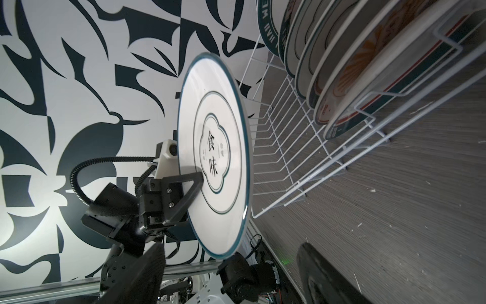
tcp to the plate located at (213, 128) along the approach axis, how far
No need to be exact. Roughly 5 inches.
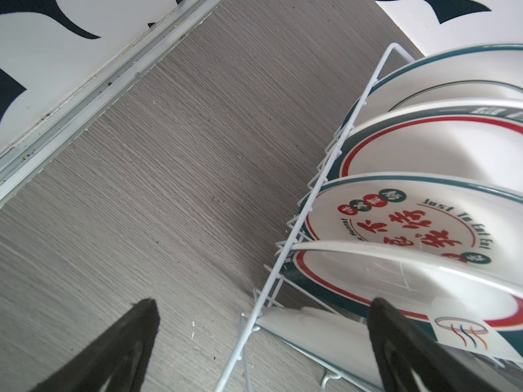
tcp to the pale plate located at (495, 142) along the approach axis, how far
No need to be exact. Roughly 3 inches.
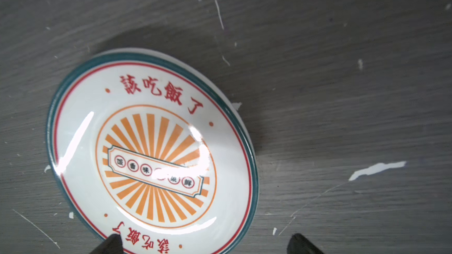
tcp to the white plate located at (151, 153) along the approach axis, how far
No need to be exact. Roughly 2 inches.
